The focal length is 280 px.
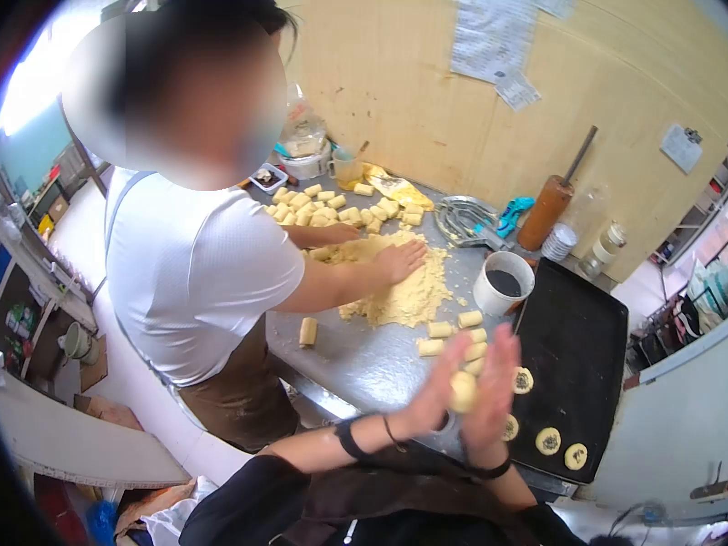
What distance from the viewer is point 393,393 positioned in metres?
0.631

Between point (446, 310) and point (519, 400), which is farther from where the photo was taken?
point (446, 310)

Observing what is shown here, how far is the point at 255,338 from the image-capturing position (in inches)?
19.62

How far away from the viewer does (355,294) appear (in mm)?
510

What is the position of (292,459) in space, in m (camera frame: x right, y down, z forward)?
(-0.109, 0.264, 0.329)

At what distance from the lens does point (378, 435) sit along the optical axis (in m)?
0.335

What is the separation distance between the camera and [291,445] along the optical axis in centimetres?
35.3

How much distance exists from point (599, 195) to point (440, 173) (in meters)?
0.565

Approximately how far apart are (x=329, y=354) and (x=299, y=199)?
554 millimetres

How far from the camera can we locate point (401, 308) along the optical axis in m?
0.719

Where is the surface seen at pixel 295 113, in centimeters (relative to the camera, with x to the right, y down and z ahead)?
(-29.3, -63.9, 98.4)

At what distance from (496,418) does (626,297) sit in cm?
232.2

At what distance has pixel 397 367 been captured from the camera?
0.669 metres

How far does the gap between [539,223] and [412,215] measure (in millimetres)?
423

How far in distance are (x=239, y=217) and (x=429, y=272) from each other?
0.601m

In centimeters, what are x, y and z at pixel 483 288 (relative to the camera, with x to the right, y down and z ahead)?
(32.0, 4.1, 70.7)

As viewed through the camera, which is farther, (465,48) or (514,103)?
(514,103)

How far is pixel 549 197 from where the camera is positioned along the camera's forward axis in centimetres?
68.0

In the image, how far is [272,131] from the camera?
17.56 inches

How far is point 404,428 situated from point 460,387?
0.094 meters
